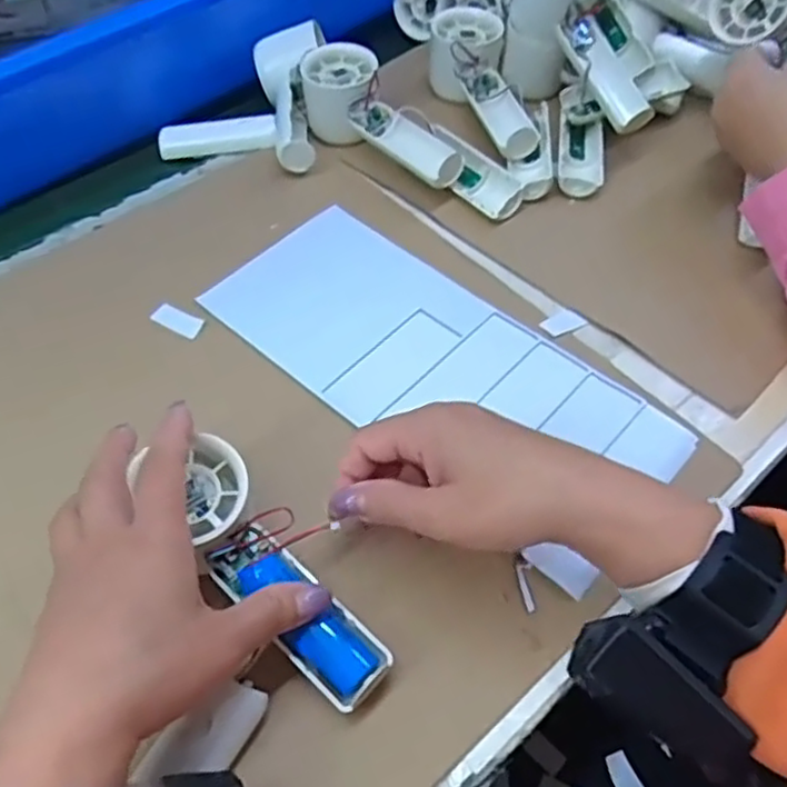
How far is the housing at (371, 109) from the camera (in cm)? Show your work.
Edge pixels: (302, 59), (463, 169)
Real size: about 14.5 cm
Size in the image = sqrt((463 - 302)^2 + (169 - 59)^2) = 195 px
Focal length: about 750 px
Distance from the camera = focal length * real size / size in the image = 750 * 14.5 / 195 = 55.8 cm
